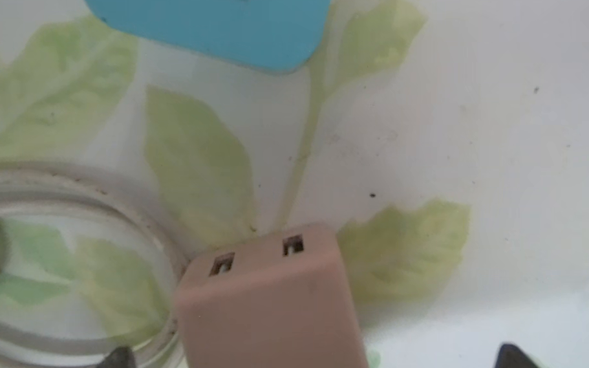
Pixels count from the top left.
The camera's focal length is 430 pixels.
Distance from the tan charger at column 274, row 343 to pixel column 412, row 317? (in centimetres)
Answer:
Around 4.8 cm.
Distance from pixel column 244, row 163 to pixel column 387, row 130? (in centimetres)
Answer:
Around 4.1 cm.
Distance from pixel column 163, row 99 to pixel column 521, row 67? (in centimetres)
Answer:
Around 10.1 cm.
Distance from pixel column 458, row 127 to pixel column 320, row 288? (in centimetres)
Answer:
Around 5.8 cm.
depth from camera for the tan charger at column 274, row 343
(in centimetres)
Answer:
10.7 cm from the camera.
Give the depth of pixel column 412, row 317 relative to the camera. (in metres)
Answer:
I'd say 0.133 m.
